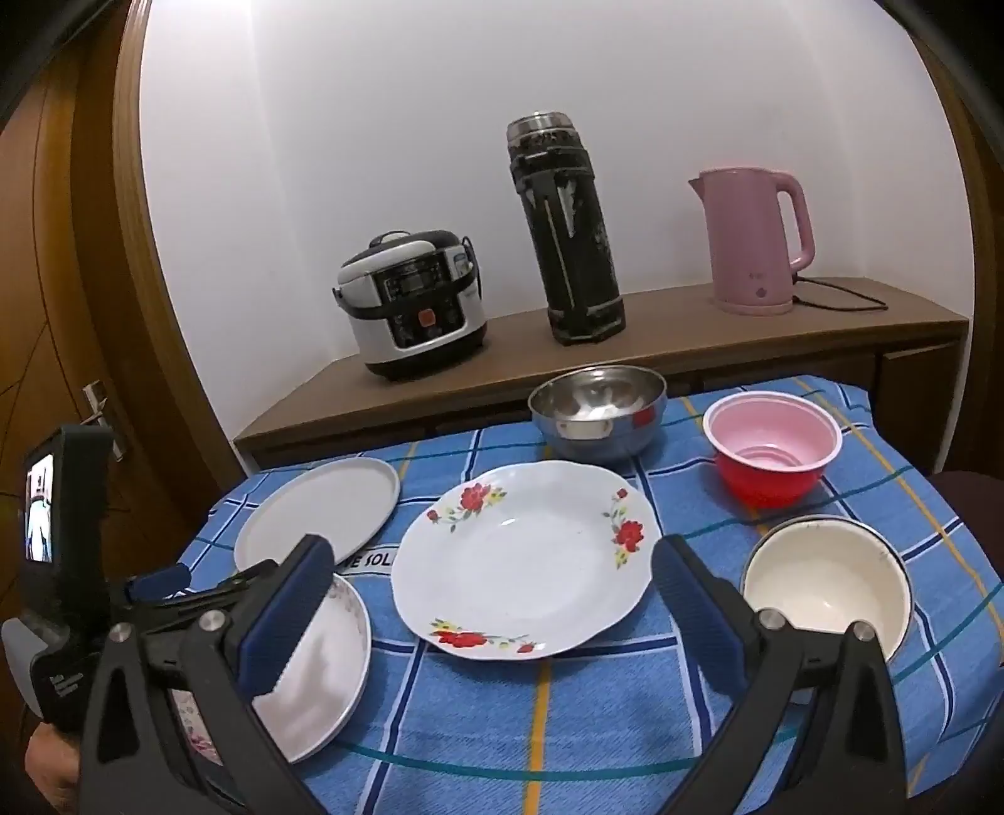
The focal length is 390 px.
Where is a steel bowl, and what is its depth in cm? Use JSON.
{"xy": [615, 428], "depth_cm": 29.1}
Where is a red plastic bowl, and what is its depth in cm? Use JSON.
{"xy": [775, 442], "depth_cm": 26.6}
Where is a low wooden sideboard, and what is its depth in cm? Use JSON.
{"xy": [322, 414], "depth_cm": 53.5}
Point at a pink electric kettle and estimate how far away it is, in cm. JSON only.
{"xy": [751, 267], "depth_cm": 42.9}
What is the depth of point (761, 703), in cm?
4.1
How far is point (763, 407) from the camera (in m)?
0.271
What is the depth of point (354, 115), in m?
0.614
